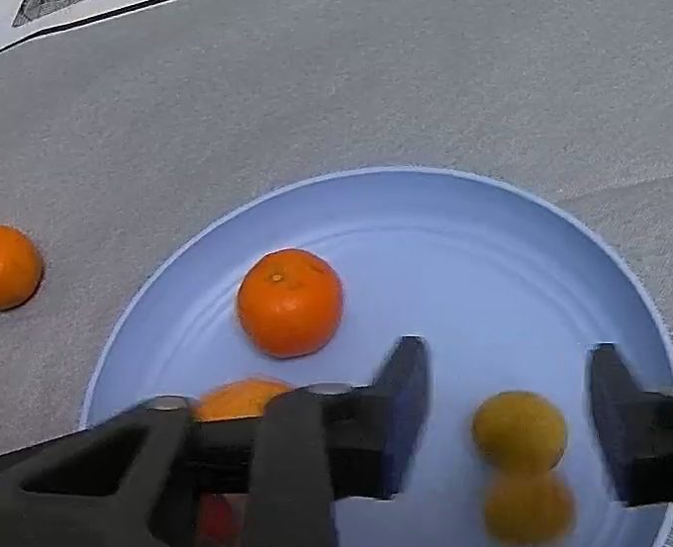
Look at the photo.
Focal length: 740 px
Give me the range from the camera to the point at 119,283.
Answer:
About 32.1 centimetres.
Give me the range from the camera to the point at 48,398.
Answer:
About 29.6 centimetres.
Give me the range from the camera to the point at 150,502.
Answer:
About 7.4 centimetres.
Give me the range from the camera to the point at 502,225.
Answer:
About 26.5 centimetres.
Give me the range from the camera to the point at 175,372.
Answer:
About 27.7 centimetres.
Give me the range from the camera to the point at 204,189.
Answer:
About 33.7 centimetres.
